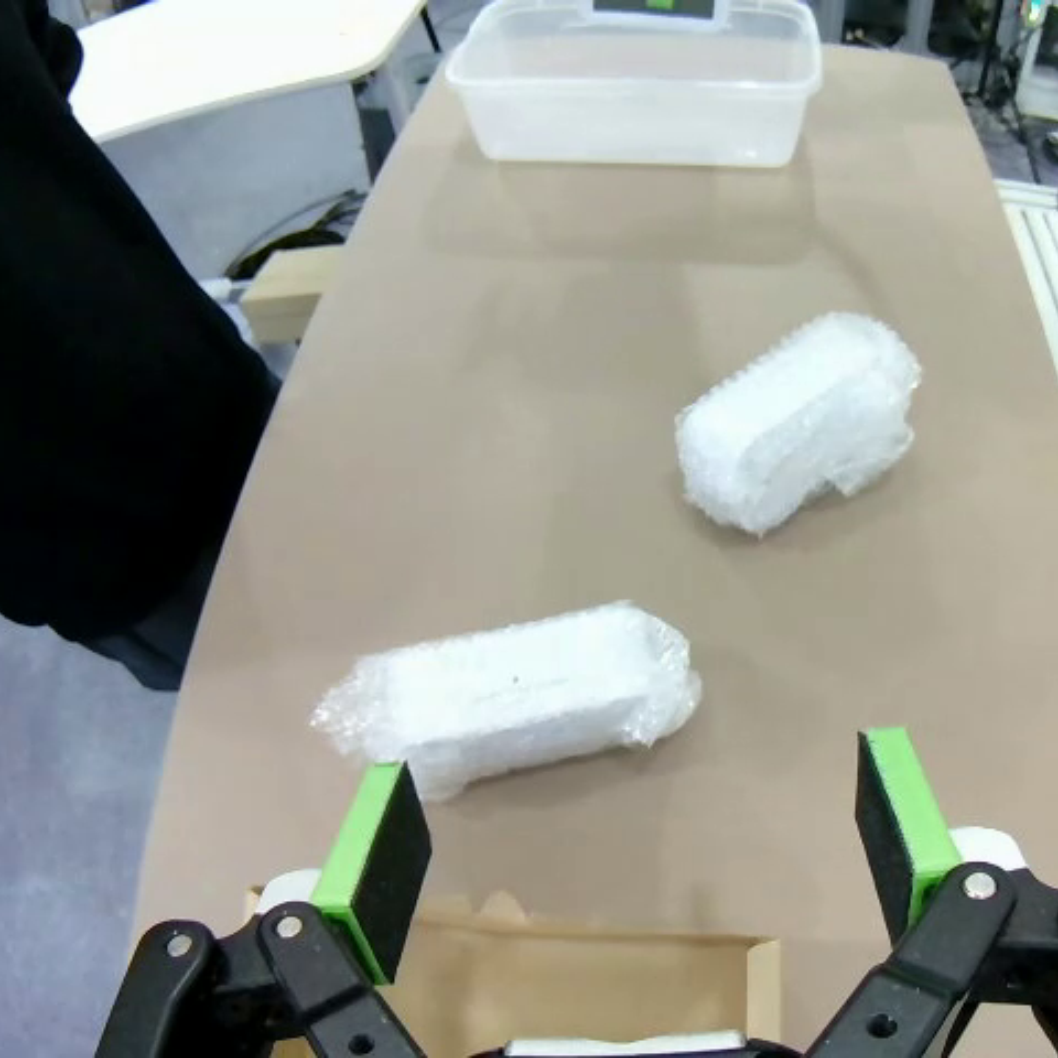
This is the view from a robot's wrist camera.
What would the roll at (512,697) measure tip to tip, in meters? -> 0.174
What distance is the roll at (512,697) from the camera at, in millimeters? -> 372
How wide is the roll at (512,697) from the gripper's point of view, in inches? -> 2.8
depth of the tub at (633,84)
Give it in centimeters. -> 58.4
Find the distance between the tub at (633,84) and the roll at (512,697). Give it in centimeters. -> 50.0
